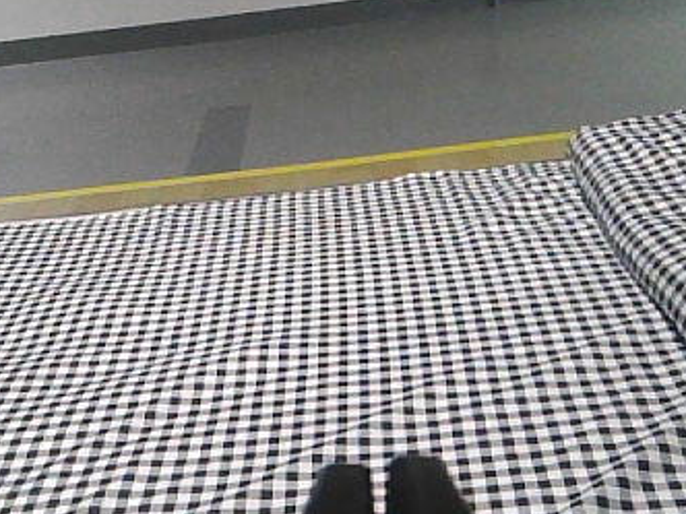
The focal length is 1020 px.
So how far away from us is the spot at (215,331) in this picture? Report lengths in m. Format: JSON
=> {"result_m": 1.148}
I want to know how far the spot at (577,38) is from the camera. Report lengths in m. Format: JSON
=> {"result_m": 4.061}
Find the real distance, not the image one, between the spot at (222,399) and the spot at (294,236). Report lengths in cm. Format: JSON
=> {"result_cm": 38.7}
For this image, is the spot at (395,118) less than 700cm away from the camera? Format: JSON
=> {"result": true}
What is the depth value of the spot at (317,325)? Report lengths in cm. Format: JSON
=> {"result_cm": 112.1}
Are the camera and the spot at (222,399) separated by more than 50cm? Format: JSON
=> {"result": true}
